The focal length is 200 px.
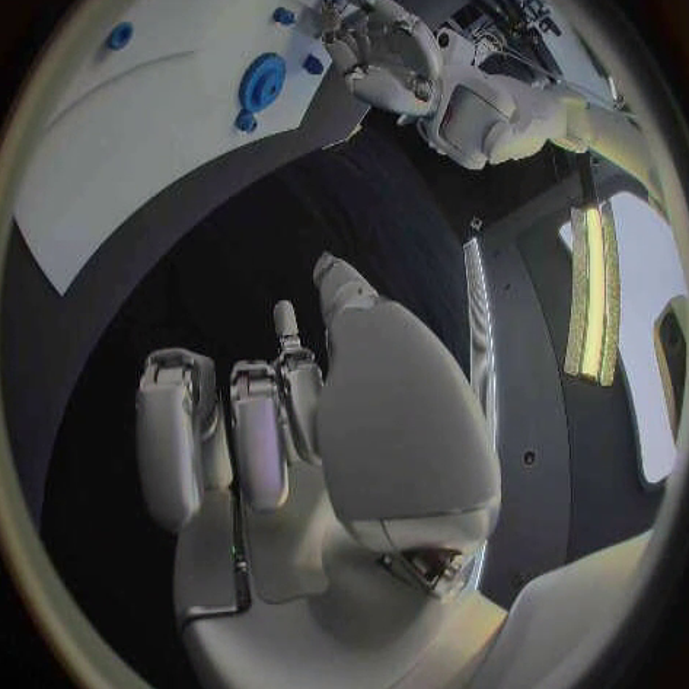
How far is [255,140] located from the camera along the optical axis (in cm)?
20.9

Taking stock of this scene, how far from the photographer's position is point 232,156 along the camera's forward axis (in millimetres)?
194

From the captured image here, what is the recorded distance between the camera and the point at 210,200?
22.3 cm

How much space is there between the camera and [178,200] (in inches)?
6.27

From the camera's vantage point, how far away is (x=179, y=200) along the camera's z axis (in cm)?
16.2

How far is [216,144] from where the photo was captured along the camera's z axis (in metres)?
0.15

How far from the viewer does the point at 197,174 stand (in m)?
0.16

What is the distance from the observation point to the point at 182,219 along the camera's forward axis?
19.0 cm

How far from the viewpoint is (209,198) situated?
217mm
